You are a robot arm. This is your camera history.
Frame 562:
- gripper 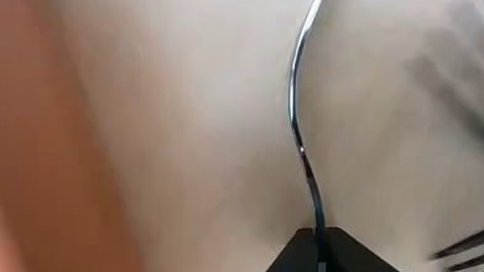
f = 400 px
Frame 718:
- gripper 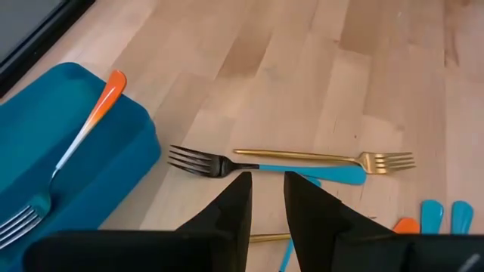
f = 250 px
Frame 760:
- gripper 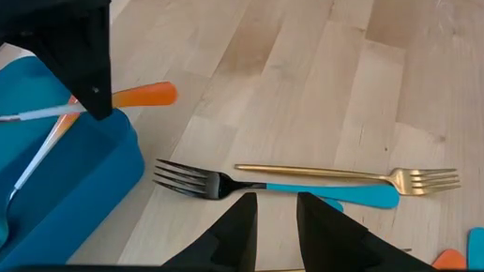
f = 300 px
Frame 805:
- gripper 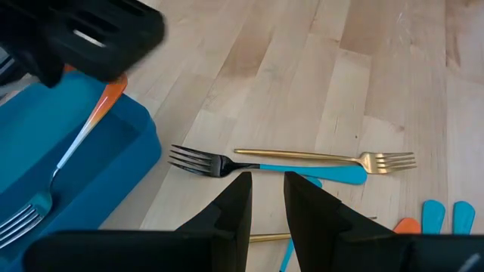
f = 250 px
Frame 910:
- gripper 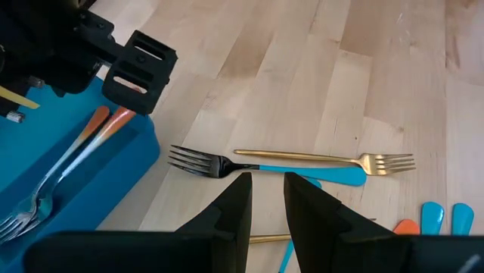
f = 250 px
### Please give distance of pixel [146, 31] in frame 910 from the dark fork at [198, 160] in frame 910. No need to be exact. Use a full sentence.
The distance from pixel [146, 31] in frame 910 to the dark fork at [198, 160] in frame 910 is 22 centimetres.

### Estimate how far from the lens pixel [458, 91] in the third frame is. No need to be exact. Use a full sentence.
The depth at pixel [458, 91] in the third frame is 31 centimetres.

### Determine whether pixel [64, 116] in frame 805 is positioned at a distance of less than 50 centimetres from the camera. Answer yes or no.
yes

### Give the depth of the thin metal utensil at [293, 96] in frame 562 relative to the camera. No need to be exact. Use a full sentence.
The distance between the lens and the thin metal utensil at [293, 96] in frame 562 is 11 centimetres.

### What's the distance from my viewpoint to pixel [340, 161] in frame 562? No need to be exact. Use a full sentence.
Looking through the camera, pixel [340, 161] in frame 562 is about 11 centimetres away.

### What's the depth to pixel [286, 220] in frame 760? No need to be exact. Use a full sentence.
From where the picture was taken, pixel [286, 220] in frame 760 is about 24 centimetres away.

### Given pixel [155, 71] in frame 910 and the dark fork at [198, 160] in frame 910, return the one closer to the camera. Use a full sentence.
From the camera's viewpoint, the closer of pixel [155, 71] in frame 910 and the dark fork at [198, 160] in frame 910 is pixel [155, 71] in frame 910.

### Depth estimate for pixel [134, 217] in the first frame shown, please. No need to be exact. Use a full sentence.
The range from the camera to pixel [134, 217] in the first frame shown is 12 centimetres.

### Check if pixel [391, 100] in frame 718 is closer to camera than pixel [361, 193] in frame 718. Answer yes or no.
no

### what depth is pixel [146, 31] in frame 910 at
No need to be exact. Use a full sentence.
The estimated depth of pixel [146, 31] in frame 910 from the camera is 35 centimetres.

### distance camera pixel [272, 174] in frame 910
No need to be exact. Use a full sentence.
Relative to the camera, pixel [272, 174] in frame 910 sits at a depth of 26 centimetres.

